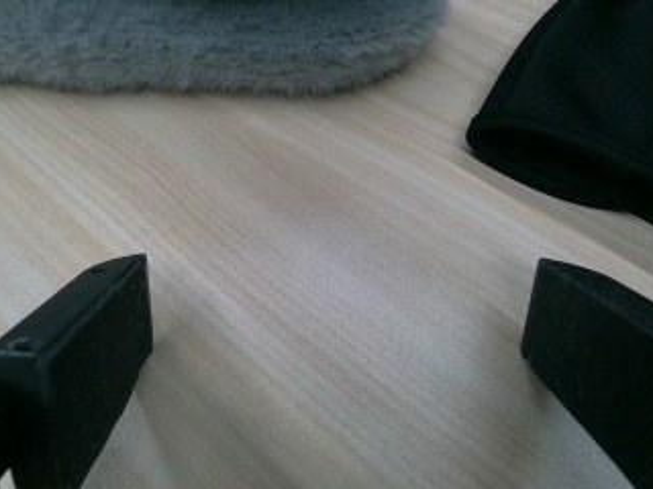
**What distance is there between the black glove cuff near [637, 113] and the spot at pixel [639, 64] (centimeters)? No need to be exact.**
2

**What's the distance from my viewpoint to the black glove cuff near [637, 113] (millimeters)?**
123

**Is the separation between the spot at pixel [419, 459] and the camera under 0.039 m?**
No.

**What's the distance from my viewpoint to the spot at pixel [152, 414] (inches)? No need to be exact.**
4

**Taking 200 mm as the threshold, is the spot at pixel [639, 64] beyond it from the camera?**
No.

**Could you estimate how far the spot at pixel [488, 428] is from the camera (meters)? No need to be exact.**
0.10

